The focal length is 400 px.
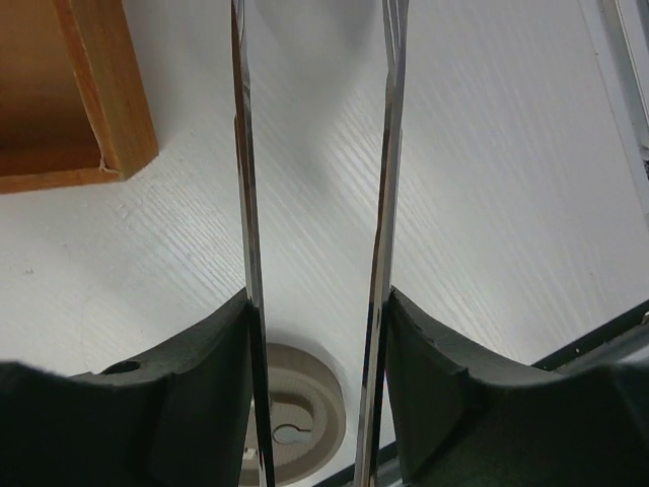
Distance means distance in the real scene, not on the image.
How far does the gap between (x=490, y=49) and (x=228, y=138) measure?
13.2 centimetres

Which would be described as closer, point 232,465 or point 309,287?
point 232,465

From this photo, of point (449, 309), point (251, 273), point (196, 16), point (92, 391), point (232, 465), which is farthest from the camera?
point (449, 309)

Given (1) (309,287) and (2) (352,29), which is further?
(1) (309,287)

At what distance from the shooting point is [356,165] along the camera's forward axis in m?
0.204

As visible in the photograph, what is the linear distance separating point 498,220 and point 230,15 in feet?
0.572

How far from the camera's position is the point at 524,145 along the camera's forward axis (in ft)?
0.688

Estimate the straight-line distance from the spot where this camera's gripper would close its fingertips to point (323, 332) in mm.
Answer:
105

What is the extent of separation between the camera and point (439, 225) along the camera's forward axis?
8.84 inches

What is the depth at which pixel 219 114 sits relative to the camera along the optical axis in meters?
0.186

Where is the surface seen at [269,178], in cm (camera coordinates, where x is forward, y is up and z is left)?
(20.2, 3.4, 2.8)

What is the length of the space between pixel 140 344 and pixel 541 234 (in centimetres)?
24.9

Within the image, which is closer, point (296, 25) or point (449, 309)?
point (296, 25)

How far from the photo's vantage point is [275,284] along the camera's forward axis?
229 millimetres

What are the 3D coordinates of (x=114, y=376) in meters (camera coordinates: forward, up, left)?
(0.064, -0.022, 0.034)

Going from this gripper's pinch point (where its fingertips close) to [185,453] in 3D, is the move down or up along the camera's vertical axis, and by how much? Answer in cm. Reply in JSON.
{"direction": "down", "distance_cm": 1.8}

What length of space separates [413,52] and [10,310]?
9.92 inches

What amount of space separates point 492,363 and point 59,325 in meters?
0.238

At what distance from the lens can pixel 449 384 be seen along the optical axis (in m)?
0.065

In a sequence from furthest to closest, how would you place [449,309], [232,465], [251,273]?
[449,309] → [251,273] → [232,465]

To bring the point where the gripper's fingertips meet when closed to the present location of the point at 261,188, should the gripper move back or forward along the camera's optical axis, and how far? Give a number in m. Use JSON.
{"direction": "forward", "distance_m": 0.054}

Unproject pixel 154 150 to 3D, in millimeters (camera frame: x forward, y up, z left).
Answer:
(183, 44, 79)

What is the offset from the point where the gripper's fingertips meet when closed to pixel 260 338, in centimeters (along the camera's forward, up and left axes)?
(-1.4, -1.5, 2.0)

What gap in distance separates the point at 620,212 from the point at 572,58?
3.95 inches

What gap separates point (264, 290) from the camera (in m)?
0.230

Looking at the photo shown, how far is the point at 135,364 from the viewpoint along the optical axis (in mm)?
74

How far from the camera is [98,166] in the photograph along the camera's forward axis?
145 mm
